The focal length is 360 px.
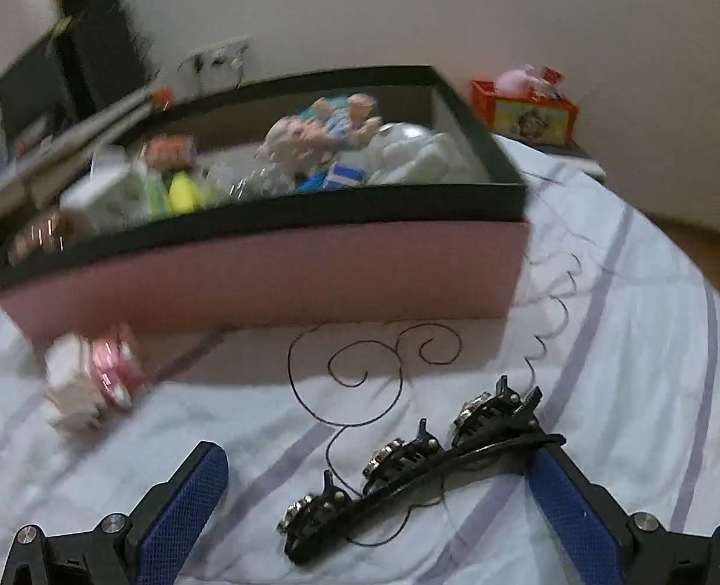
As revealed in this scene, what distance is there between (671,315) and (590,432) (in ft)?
0.282

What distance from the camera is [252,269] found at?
0.122m

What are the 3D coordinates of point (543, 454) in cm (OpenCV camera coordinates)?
(5.3, 4.5, 8.7)

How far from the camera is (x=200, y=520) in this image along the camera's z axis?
80 mm

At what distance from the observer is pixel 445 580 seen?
0.239ft

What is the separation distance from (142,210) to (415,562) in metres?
0.197

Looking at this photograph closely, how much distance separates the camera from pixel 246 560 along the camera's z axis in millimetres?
81

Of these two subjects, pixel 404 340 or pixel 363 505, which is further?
pixel 404 340

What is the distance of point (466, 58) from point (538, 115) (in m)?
0.319

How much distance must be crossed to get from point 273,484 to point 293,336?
2.29 inches

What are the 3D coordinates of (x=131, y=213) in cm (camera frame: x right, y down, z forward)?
(-12.0, -4.5, 16.1)

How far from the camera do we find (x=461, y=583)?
7.1cm

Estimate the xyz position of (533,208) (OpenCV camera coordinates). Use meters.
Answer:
(0.098, -0.051, 0.188)

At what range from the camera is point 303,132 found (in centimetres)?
20.3

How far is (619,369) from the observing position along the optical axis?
0.111m

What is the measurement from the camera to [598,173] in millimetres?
883

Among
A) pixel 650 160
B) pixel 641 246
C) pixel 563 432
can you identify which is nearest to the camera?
pixel 563 432

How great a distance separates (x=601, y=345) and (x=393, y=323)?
0.280 ft

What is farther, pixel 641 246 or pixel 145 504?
pixel 641 246

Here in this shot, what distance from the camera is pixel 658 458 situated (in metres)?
0.083

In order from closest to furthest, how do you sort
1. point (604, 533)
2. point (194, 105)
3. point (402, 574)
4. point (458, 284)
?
1. point (604, 533)
2. point (402, 574)
3. point (458, 284)
4. point (194, 105)

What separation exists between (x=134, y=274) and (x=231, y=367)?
0.054 meters
